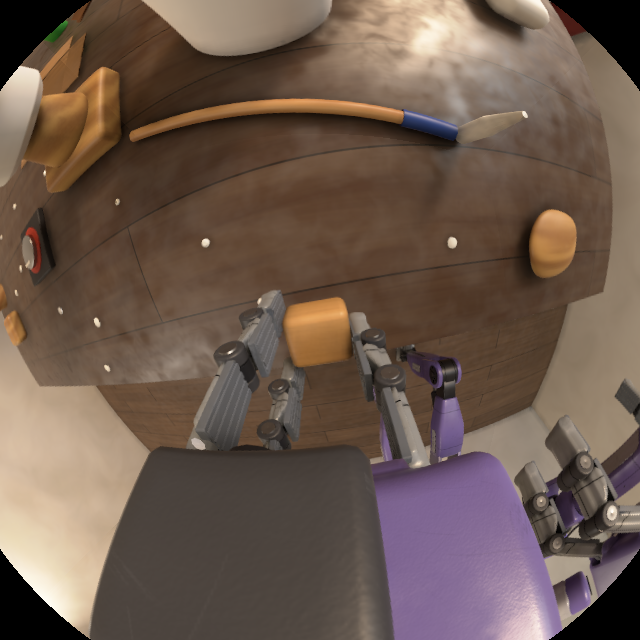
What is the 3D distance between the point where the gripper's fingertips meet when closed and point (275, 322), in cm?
3.6

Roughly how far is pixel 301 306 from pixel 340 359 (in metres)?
0.042

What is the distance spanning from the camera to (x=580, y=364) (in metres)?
0.959

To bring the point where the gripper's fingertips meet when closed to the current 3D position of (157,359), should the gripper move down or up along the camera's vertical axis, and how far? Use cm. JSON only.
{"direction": "down", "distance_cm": 4.4}

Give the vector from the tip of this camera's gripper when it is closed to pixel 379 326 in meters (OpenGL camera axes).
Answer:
(0.071, 0.010, -0.127)

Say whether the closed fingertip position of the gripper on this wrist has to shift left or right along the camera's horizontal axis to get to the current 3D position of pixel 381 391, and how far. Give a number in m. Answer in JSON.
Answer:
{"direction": "right", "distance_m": 0.027}

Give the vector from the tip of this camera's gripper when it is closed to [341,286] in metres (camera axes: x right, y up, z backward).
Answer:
(0.023, 0.054, -0.104)

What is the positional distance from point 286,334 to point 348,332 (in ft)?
0.123

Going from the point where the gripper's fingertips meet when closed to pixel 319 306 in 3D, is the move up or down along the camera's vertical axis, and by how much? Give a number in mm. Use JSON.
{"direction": "up", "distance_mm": 26}

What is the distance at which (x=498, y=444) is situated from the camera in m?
1.406

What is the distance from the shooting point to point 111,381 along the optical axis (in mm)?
336

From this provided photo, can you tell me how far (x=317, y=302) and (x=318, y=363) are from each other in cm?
4.0

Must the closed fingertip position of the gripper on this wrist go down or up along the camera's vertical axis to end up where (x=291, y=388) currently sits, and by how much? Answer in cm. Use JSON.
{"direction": "down", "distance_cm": 2.7}

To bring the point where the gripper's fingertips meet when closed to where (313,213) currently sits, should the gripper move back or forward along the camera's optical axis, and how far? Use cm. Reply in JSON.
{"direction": "forward", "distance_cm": 6.8}

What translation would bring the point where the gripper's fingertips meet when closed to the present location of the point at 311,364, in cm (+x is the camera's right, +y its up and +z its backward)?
(-0.6, -1.1, 0.1)

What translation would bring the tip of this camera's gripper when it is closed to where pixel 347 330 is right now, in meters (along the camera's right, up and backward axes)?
(0.016, 0.011, 0.011)

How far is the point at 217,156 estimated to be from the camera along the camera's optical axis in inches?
7.44

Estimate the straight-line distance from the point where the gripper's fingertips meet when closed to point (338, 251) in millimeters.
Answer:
125

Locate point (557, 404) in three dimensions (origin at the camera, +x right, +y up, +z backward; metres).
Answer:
(2.015, -0.717, -1.191)

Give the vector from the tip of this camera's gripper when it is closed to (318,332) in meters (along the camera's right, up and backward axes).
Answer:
(-0.001, 0.010, 0.012)
